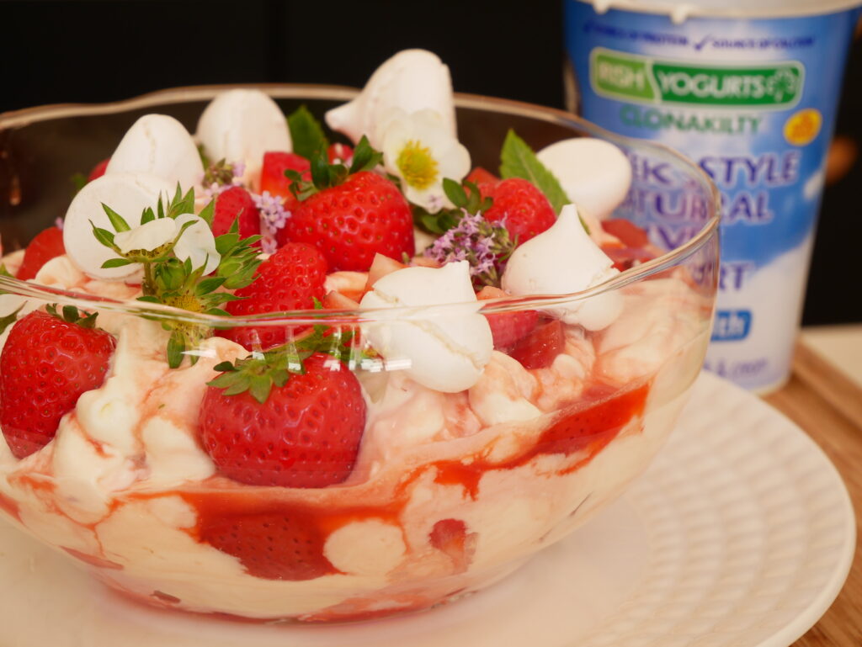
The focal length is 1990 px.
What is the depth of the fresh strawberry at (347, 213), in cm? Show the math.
Edges: (279, 243), (414, 243)
Real span ≈ 3.5 cm
Span in the image = 414 - 279 = 135 px
Depth = focal length × real span / span in the image = 1990 × 3.5 / 135 = 51.6 cm
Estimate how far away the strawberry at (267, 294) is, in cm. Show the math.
Edges: (315, 248), (243, 347)
Real span ≈ 3.0 cm
Span in the image = √((315 - 243)² + (347 - 248)²) = 122 px
Depth = focal length × real span / span in the image = 1990 × 3.0 / 122 = 48.9 cm
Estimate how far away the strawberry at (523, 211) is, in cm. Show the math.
Edges: (486, 184), (544, 231)
Real span ≈ 2.1 cm
Span in the image = √((544 - 486)² + (231 - 184)²) = 75 px
Depth = focal length × real span / span in the image = 1990 × 2.1 / 75 = 55.7 cm
